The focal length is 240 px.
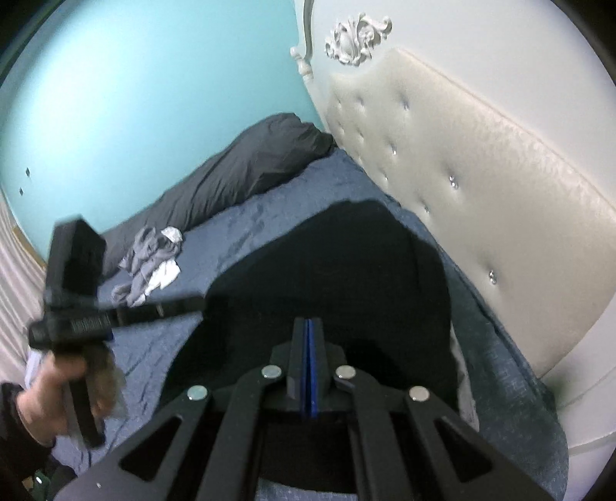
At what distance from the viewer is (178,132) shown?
3.414 feet

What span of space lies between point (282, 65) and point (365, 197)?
0.93m

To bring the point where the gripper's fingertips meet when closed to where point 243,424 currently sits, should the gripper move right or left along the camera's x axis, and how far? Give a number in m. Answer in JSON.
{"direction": "left", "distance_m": 0.019}

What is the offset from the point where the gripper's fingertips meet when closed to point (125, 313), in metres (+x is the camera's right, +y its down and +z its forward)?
(-0.131, 0.001, 0.003)

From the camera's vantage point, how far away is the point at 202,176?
3.294 feet

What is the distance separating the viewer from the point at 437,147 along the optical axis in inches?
10.66

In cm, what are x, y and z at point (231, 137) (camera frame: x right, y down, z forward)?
(-39.4, -67.3, 111.8)

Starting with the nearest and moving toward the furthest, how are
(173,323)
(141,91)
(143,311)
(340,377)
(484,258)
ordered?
(340,377) < (143,311) < (484,258) < (173,323) < (141,91)

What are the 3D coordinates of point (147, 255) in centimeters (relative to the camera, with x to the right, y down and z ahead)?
(-70.7, -2.5, 89.1)

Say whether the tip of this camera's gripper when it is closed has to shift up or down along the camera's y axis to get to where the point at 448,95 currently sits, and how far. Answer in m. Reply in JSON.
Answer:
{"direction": "up", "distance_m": 0.232}

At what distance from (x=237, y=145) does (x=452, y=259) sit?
1.00 m

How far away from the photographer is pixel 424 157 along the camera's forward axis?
0.32 m

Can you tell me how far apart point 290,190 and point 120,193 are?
3.946ft

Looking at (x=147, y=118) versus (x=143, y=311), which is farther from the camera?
(x=147, y=118)

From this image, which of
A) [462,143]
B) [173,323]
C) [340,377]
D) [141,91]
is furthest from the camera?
[141,91]

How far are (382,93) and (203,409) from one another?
19.19 inches

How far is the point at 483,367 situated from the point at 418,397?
0.807 ft

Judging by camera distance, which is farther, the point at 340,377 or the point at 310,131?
the point at 310,131

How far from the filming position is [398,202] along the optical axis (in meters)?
0.55

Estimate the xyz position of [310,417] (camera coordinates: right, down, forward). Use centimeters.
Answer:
(0.2, 5.1, 6.5)

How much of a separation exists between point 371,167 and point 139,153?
1.31m

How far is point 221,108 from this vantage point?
1009 millimetres

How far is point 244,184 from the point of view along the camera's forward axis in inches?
37.85

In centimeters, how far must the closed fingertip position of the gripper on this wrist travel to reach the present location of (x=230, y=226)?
85.5

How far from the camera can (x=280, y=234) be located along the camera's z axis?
27.91 inches

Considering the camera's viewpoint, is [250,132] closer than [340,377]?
No

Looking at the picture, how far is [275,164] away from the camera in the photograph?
922 millimetres
